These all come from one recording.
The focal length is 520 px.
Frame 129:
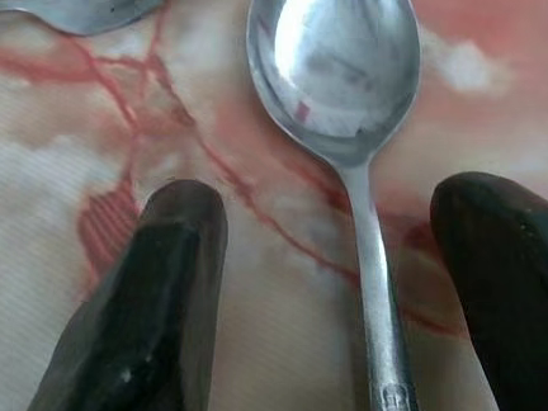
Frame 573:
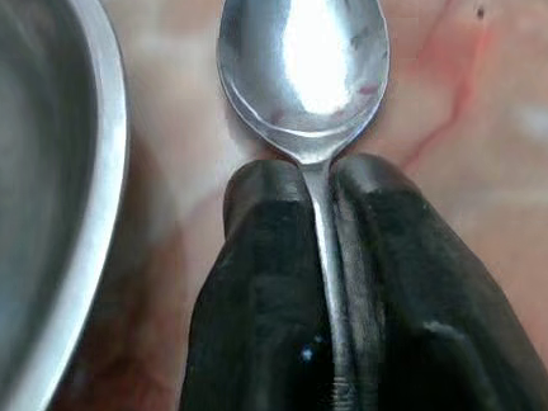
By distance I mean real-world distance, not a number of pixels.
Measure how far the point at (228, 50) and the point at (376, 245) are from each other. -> 2.3 inches
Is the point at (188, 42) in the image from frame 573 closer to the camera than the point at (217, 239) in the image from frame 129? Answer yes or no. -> no
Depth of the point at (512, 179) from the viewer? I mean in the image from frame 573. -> 4.5 inches
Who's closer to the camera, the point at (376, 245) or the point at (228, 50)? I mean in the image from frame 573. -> the point at (376, 245)
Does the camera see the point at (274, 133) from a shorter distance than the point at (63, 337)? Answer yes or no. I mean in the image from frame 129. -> no
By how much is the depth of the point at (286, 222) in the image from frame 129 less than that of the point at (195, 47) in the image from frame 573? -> 1.0 inches
